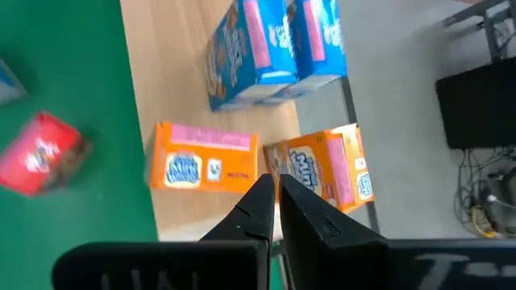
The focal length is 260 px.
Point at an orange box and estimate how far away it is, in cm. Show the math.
Position in the image: (203, 159)
Endpoints: (200, 189), (204, 129)
Apparent size = sqrt((204 - 200)**2 + (189 - 129)**2) = 60 px
Physical size ~ 4.0 cm
Distance from the camera = focal length * physical size / apparent size = 260 * 4.0 / 60 = 17.3 cm
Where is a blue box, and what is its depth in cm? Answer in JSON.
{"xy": [314, 18], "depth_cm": 22.7}
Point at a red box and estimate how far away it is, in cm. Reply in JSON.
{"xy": [42, 157], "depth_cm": 25.0}
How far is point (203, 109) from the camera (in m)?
0.304
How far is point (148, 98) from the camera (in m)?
0.279
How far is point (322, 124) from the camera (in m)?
1.614
